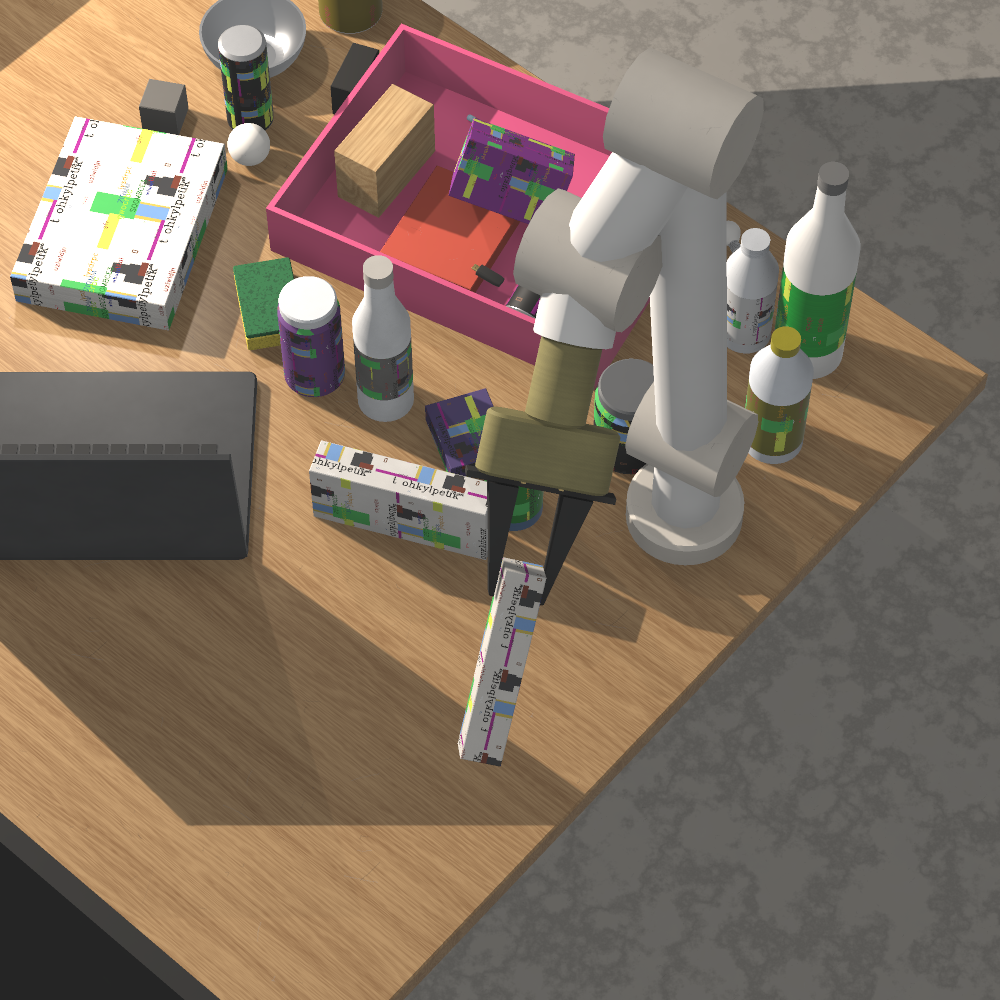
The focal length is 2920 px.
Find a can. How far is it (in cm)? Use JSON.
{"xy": [245, 76], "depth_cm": 321.5}
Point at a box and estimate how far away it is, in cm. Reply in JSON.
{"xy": [501, 662], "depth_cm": 258.0}
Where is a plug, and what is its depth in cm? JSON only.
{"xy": [488, 275], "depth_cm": 316.0}
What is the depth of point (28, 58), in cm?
336.7
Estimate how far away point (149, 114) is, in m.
3.28
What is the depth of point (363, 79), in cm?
325.1
